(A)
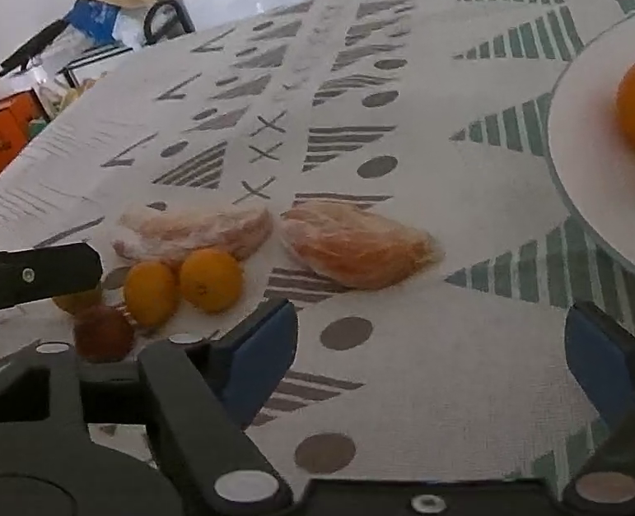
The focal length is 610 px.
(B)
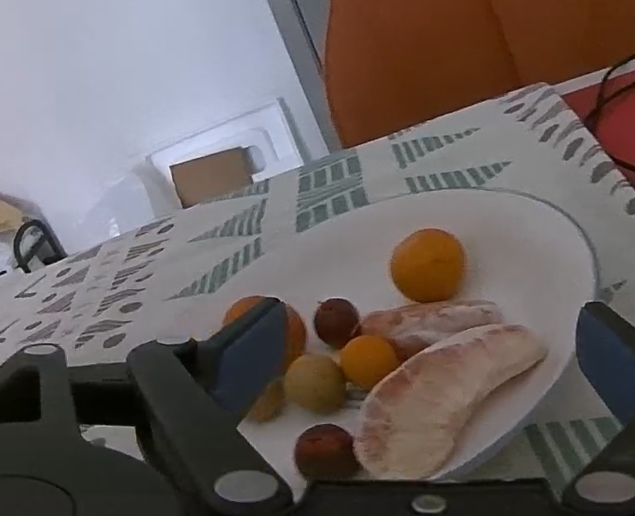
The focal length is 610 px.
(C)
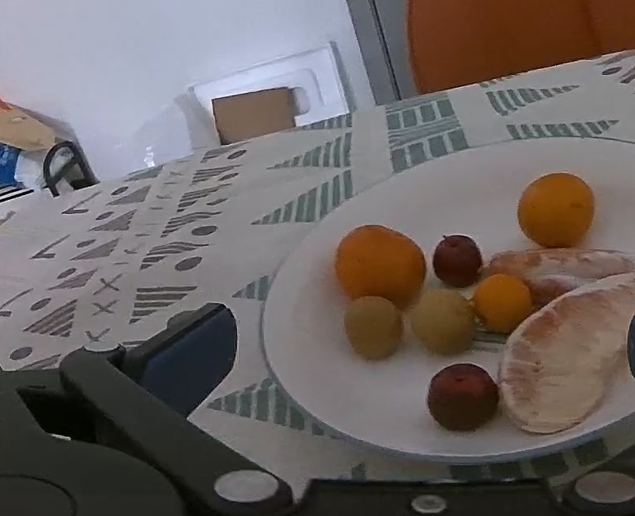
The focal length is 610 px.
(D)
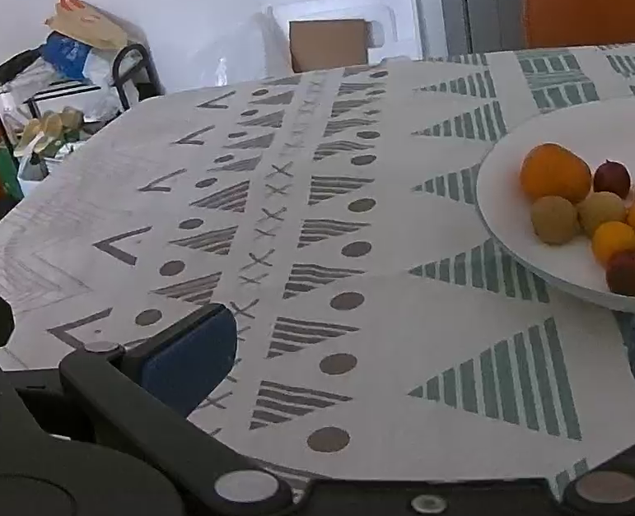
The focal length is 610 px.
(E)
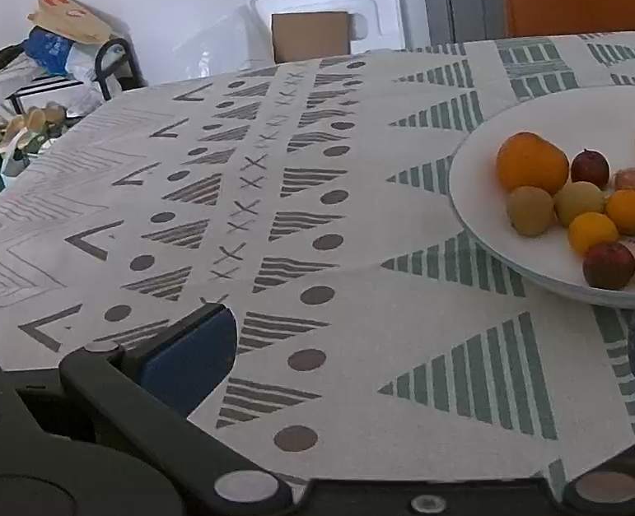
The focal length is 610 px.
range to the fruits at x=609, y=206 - 30cm
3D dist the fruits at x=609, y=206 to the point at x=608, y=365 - 10cm
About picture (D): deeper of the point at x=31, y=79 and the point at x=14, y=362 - the point at x=31, y=79
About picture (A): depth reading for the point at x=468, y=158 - 25cm
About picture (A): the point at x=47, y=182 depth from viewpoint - 41cm
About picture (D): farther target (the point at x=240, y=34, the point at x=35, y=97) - the point at x=35, y=97
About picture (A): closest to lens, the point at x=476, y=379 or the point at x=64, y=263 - the point at x=476, y=379
